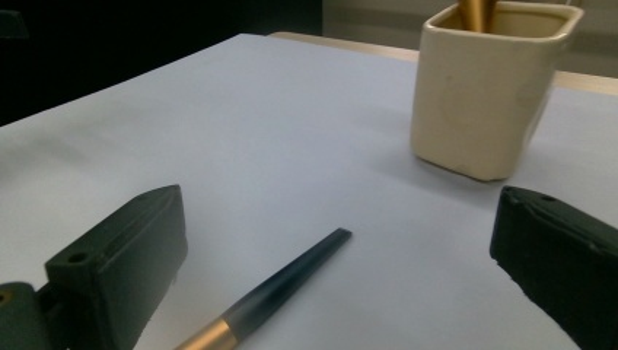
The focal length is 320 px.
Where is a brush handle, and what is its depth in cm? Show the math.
Position in the image: (282, 288)
Opposite edges: (259, 286), (277, 309)
Size in pixels = sqrt((277 - 259)^2 + (309 - 286)^2) = 29 px
Actual size ≈ 1.6 cm
Distance from the camera = focal length * actual size / size in pixels = 320 * 1.6 / 29 = 17.7 cm
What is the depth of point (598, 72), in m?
1.167
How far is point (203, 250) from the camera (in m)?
0.222
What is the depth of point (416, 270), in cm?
19.3
